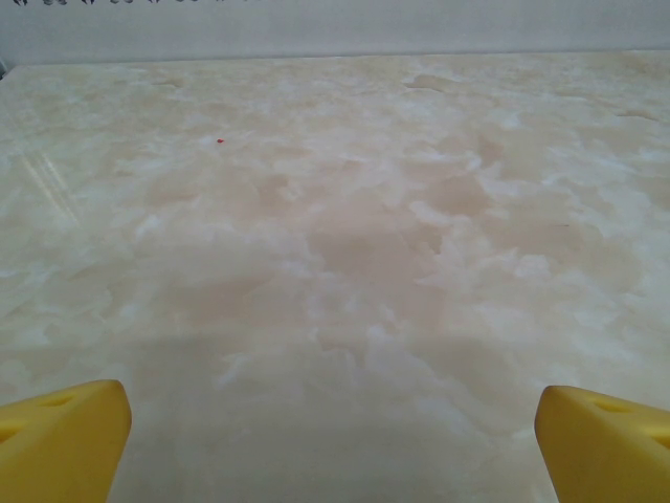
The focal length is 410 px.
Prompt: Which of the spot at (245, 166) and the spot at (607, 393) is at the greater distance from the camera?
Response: the spot at (245, 166)

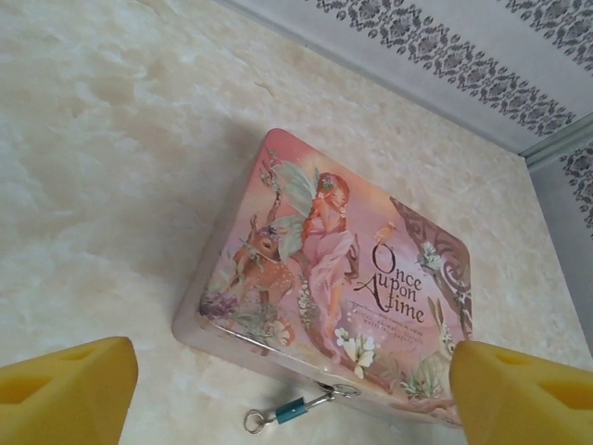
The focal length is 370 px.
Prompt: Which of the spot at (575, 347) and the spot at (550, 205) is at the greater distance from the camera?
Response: the spot at (550, 205)

